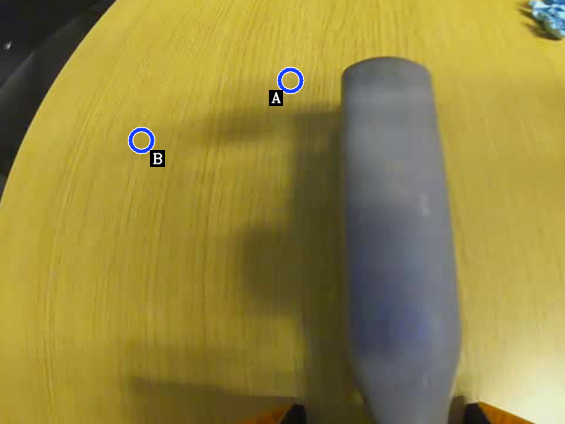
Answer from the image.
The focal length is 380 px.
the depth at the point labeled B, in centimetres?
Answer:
21.0
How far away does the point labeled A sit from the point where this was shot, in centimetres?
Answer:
19.9
